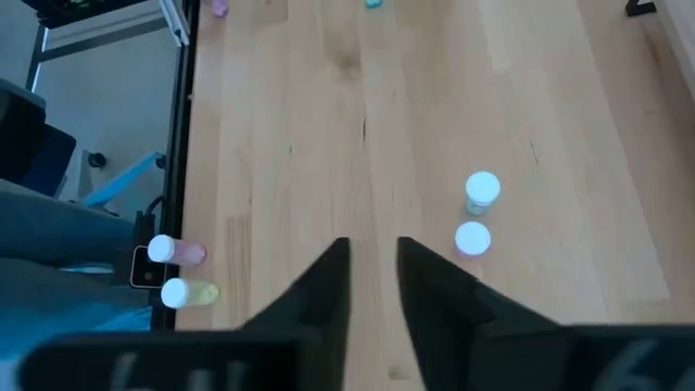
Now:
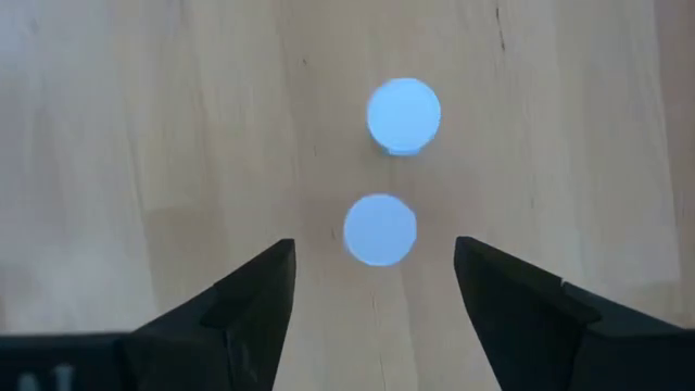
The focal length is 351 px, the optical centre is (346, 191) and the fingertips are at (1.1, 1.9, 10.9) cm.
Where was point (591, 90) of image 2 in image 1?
[592, 183]
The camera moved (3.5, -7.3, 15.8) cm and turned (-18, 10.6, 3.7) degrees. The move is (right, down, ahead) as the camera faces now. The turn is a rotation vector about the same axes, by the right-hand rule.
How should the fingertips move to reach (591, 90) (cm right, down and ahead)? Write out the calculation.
In image 1: (592, 183)
Lens distortion: small
Corrected for the turn = (592, 183) rotated by (18, -10.6, -3.7) degrees = (512, 61)
Parallax in x = 512 - 591 = -79 px
Pixels from centre = 512 - 346 = 166 px
Depth = (focal length * move right - pixels from centre * move ahead) / parallax = (351 * 3.5 - 166 * 15.8) / (-79) = (1228.5 - 2622.8) / (-79) = -1394.3 / (-79) = 17.6 cm
Right of the camera: about 12.5 cm
Down from the camera: about -5.1 cm
From the fingertips = (right, down, depth) - fingertips = (12.5, -5.1, 17.6) - (1.1, 1.9, 10.9) = (11.4, -7.0, 6.7) cm
Would the fingertips close on that exact spot? no
